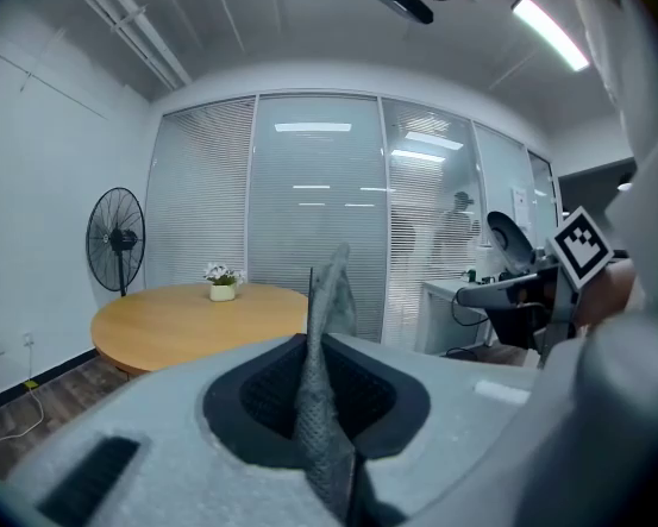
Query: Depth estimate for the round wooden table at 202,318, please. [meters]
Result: 0.57 m
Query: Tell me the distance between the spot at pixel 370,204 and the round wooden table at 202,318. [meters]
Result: 1.30 m
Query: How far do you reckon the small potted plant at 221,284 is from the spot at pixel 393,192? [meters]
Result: 1.37 m
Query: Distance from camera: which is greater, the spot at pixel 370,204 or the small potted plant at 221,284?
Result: the spot at pixel 370,204
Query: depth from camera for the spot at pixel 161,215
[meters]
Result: 1.17 m
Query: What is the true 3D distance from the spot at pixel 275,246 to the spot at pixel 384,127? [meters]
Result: 1.38 m
